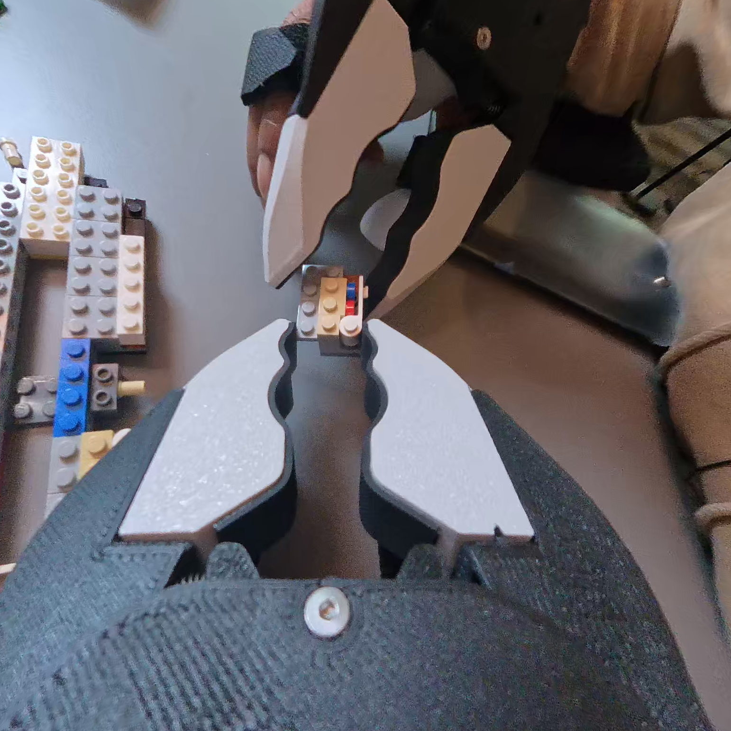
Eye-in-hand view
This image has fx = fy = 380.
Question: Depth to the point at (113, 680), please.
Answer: about 1.7 inches

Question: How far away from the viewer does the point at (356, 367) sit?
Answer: about 7.0 inches

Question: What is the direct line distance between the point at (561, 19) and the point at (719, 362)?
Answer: about 7.5 inches

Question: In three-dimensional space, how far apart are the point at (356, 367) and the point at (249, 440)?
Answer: about 4.0 inches

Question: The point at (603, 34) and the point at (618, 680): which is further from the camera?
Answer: the point at (603, 34)

